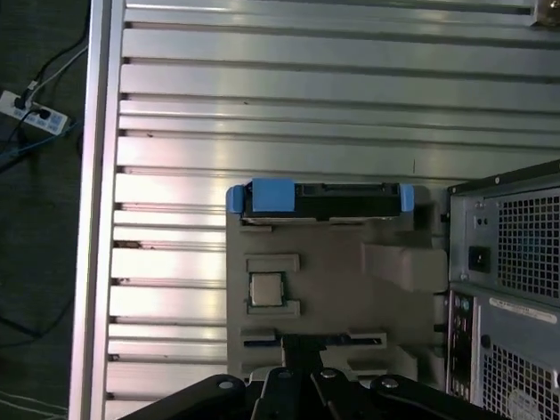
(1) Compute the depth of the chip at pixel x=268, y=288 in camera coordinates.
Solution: Roughly 35.7 centimetres.
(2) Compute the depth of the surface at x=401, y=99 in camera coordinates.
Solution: Roughly 38.9 centimetres.
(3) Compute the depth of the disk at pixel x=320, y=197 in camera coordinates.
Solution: Roughly 22.4 centimetres.
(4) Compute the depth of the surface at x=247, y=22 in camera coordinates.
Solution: Roughly 39.0 centimetres.
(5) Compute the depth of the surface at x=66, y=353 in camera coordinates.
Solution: Roughly 117.5 centimetres.
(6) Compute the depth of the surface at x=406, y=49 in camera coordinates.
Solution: Roughly 39.3 centimetres.
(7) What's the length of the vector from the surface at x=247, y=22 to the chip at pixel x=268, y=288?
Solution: Roughly 29.0 centimetres.
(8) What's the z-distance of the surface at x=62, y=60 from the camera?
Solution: Roughly 123.0 centimetres.
